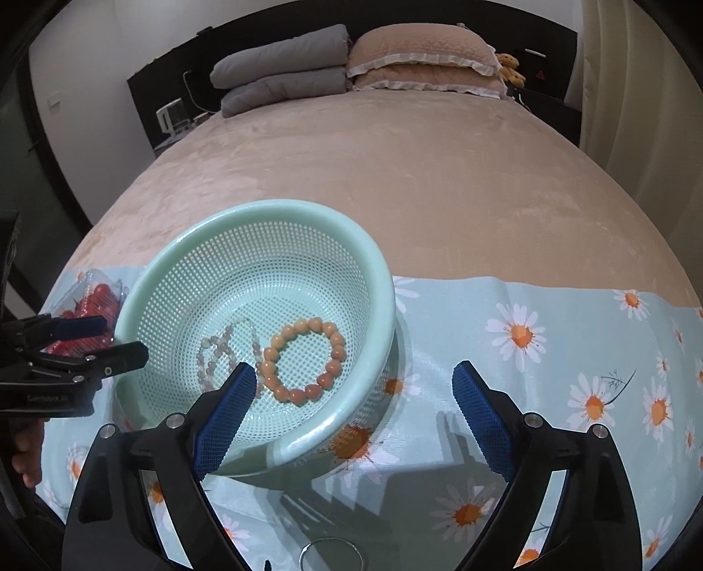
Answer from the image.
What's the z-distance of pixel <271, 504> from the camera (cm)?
Roughly 14.0 cm.
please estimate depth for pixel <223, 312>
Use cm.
Depth: 24.3 cm.
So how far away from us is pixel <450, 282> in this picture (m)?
Around 0.235 m.
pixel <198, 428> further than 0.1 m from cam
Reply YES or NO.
NO
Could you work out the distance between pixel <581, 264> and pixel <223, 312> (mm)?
397 mm or so.
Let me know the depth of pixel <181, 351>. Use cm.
It's roughly 20.8 cm from the lens.
